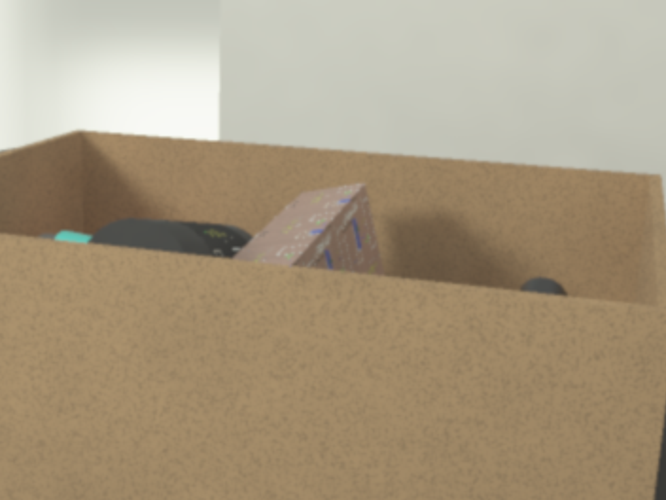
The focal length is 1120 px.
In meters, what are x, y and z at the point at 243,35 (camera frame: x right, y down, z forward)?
(-0.097, -0.231, 1.205)

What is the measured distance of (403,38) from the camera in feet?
3.637

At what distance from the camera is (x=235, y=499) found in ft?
1.634

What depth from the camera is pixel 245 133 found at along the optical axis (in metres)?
1.229

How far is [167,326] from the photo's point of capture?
486 millimetres

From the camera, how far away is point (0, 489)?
20.84 inches

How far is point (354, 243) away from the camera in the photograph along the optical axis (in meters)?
0.648

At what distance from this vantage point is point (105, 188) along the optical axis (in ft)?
2.634

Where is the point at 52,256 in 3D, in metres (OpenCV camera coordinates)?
(-0.125, 0.003, 0.492)

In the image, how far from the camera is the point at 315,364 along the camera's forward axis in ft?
1.552

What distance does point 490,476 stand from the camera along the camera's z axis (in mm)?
465
